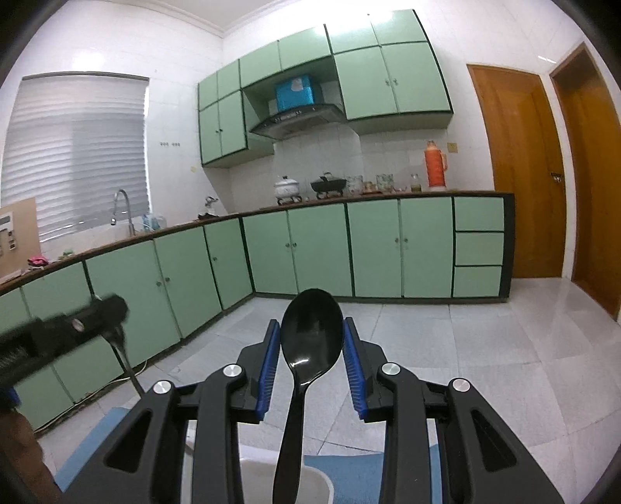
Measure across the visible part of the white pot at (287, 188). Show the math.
Real size ≈ 21.2 cm
Edge pixels: (274, 187), (299, 186)
Size in pixels = √((299 - 274)² + (187 - 186)²) = 25 px
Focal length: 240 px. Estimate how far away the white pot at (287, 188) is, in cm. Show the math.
Depth = focal length · real size / size in pixels = 240 · 21.2 / 25 = 203.5 cm
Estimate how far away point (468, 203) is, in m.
1.234
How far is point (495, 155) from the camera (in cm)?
142.4
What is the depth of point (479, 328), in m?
1.117
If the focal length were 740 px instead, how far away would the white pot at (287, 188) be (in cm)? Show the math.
Depth = focal length · real size / size in pixels = 740 · 21.2 / 25 = 627.5 cm
